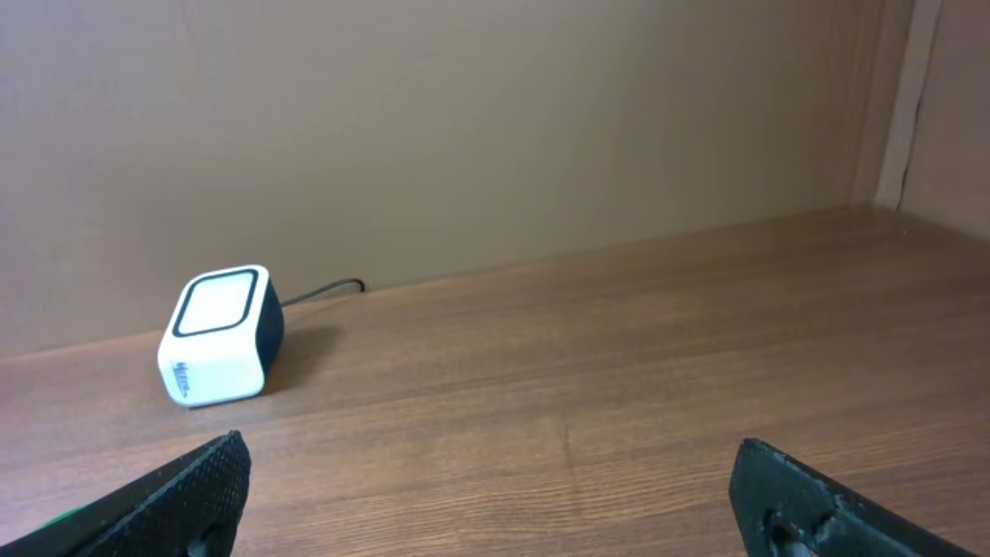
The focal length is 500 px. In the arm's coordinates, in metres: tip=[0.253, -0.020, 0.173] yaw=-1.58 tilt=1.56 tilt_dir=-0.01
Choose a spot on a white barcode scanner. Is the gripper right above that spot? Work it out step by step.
White barcode scanner: at (225, 331)
Spot straight below the gripper: below the image
Error right in the image ≈ -0.264 m
Error up in the image ≈ 0.315 m
Image right, in the arm's axes = (cos(yaw), sin(yaw)) = (cos(-1.58), sin(-1.58)) = (-0.009, -1.000)
Image up, in the arm's axes = (-sin(yaw), cos(yaw)) = (1.000, -0.009)
Move = error right * image right + error up * image up = -0.264 * (-0.009, -1.000) + 0.315 * (1.000, -0.009) = (0.317, 0.261) m
Target = tip + move = (0.253, -0.020) + (0.317, 0.261) = (0.570, 0.241) m
Length of the move = sqrt(0.317^2 + 0.261^2) = 0.411 m
Lined up (within 0.02 m)? 0.411 >= 0.02, so no
